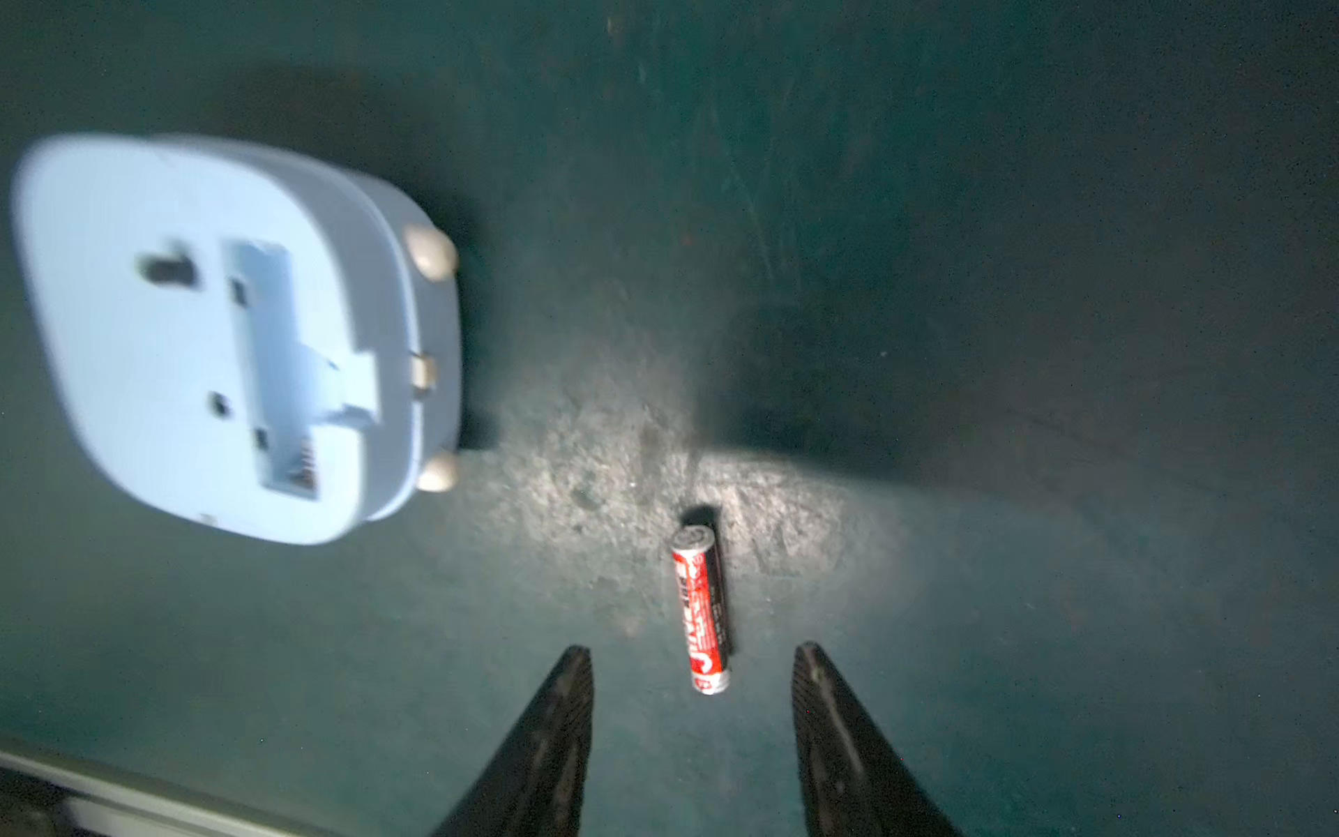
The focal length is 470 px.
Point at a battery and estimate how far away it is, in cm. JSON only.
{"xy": [699, 609], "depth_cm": 14.1}
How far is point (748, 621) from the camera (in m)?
0.154
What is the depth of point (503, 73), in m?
0.123
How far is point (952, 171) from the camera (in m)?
0.112
